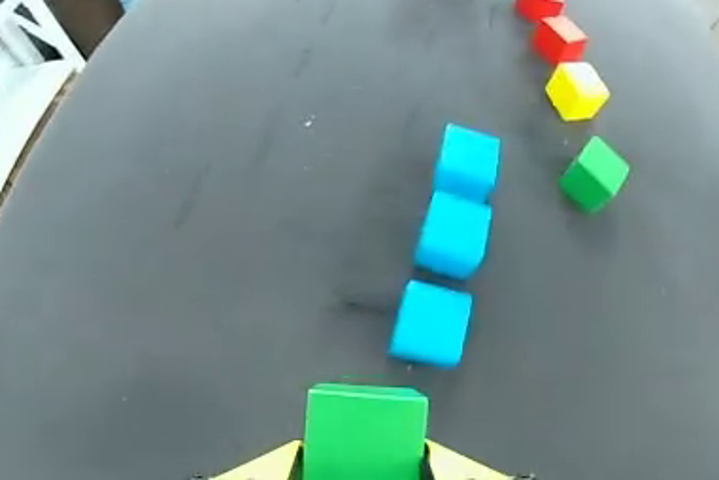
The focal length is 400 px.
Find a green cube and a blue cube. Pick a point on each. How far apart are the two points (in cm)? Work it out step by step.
Green cube: at (365, 429), depth ≈ 10.0 cm
Blue cube: at (436, 314), depth ≈ 17.7 cm
Gap across the image ≈ 4.3 cm
Depth gap = 17.7 − 10.0 = 7.7 cm
Straight-line distance = √(gap across the image² + depth gap²) = √(4.3² + 7.7²) = 8.8 cm
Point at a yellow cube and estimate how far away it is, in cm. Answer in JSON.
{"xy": [578, 93], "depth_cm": 21.3}
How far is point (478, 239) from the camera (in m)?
0.185
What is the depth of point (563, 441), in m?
0.189
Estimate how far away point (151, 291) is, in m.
0.208
